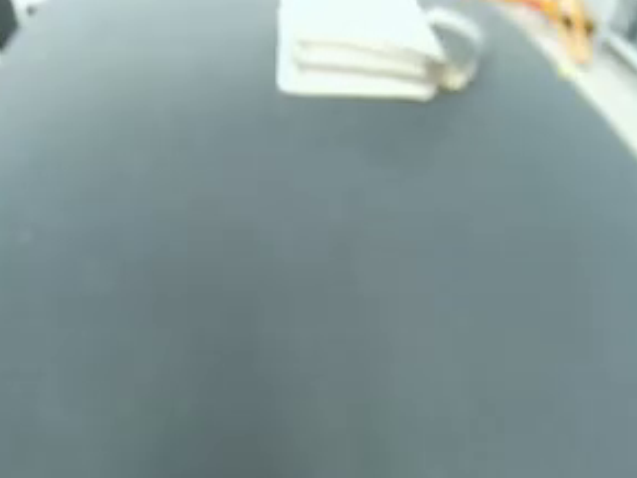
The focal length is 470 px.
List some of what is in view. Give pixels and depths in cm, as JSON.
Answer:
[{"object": "bag", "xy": [358, 31], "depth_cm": 36.2}]

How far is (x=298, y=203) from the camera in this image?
11.73 inches

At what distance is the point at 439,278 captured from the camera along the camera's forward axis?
0.269 metres

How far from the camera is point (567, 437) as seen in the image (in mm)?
210

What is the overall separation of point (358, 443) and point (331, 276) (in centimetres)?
9.6

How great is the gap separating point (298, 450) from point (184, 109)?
0.281 m

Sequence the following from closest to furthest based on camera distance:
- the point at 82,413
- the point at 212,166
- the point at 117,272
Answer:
the point at 82,413 → the point at 117,272 → the point at 212,166

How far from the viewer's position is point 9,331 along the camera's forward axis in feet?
0.721

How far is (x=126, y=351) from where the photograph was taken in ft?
0.720

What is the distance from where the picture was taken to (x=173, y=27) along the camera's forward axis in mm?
479

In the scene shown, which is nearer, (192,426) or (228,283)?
(192,426)

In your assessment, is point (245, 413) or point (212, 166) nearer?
point (245, 413)

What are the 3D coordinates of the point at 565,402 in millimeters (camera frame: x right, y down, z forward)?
(139, 82, 224)

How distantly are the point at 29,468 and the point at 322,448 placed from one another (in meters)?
0.143

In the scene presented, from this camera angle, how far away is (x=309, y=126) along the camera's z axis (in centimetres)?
35.6

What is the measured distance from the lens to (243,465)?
0.188 meters

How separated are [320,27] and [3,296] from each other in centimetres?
30.9

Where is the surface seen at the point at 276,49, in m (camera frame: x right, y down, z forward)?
(-0.038, -0.192, 0.445)
